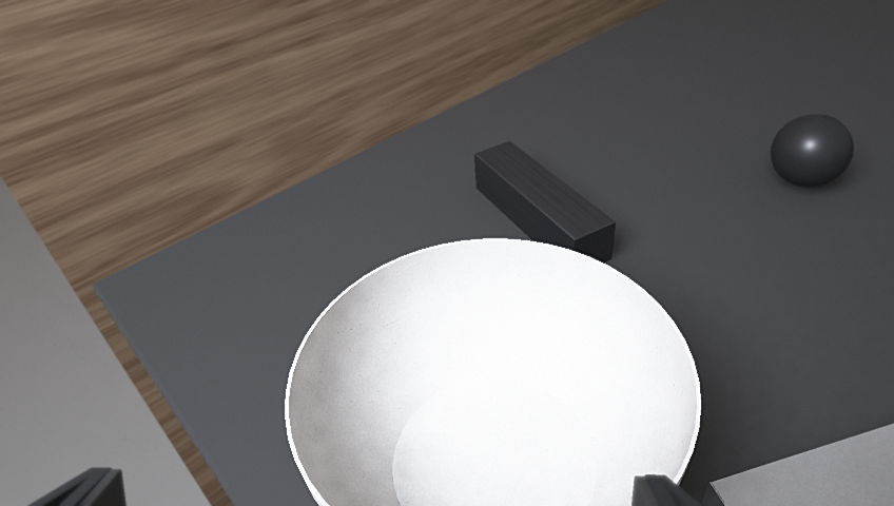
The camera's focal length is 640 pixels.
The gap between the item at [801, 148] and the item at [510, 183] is 11.1 centimeters.
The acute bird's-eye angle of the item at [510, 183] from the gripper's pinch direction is 61°.
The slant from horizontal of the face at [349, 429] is 56°.
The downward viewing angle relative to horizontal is 40°.
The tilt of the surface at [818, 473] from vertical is 90°.
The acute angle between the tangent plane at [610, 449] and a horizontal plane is 44°.
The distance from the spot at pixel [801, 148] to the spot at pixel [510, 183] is 15.3 centimeters.
